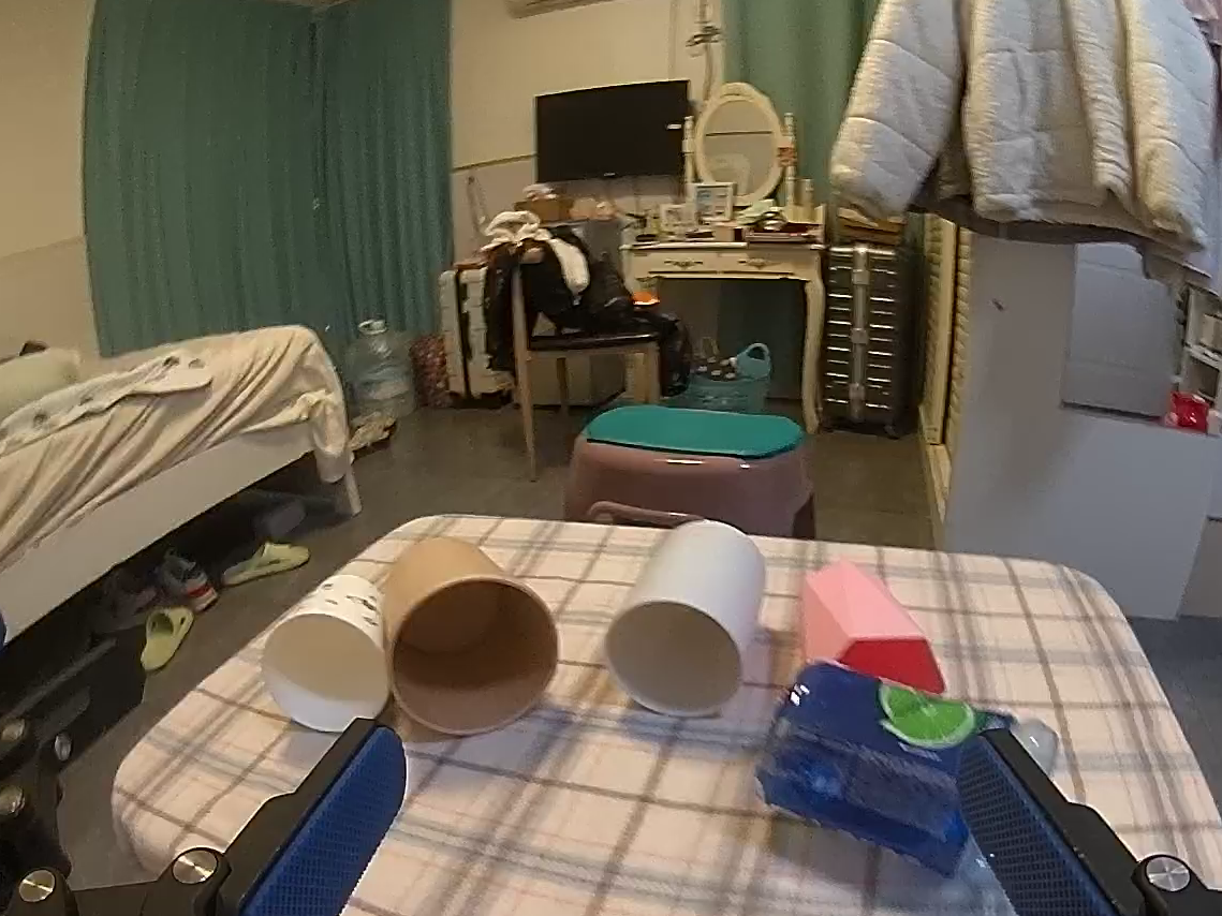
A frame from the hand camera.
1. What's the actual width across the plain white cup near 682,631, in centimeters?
6.4 cm
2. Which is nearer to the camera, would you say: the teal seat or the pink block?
The pink block
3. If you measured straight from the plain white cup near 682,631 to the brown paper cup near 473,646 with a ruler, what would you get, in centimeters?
12.9 cm
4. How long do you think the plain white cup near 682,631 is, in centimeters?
11.2 cm
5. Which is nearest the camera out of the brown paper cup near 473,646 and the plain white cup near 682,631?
The plain white cup
